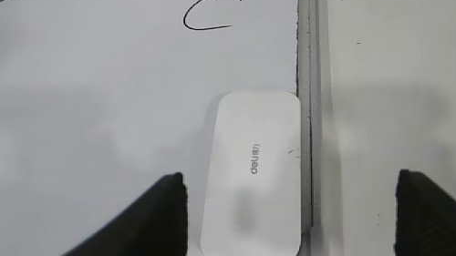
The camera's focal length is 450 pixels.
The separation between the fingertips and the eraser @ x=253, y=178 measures 17.2 cm.
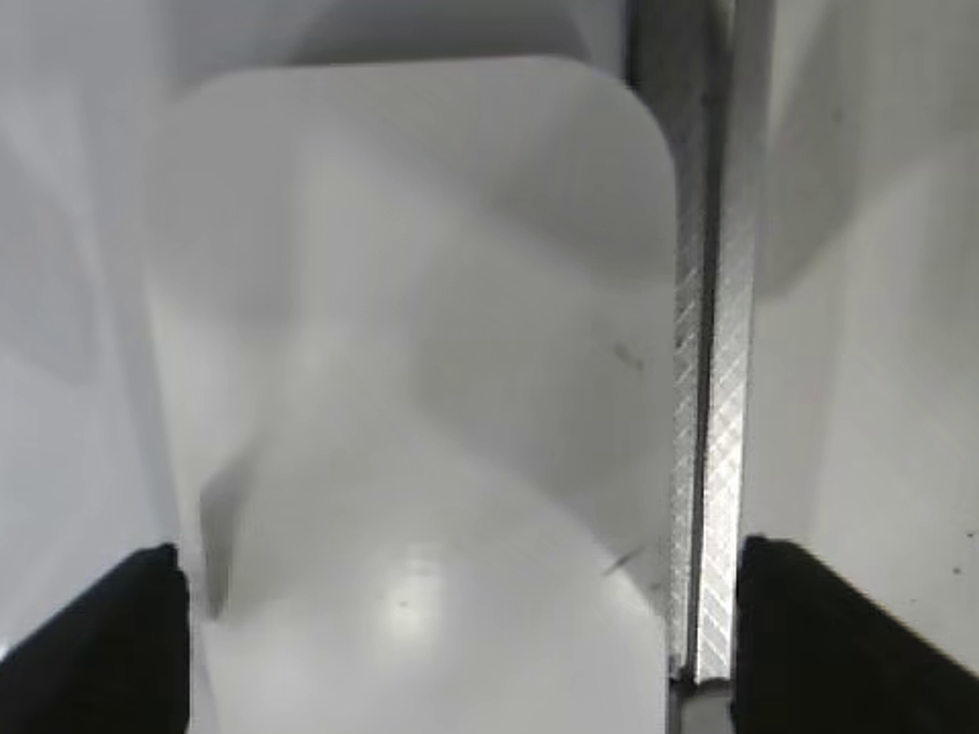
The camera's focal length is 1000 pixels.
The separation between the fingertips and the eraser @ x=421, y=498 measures 1.4 cm.
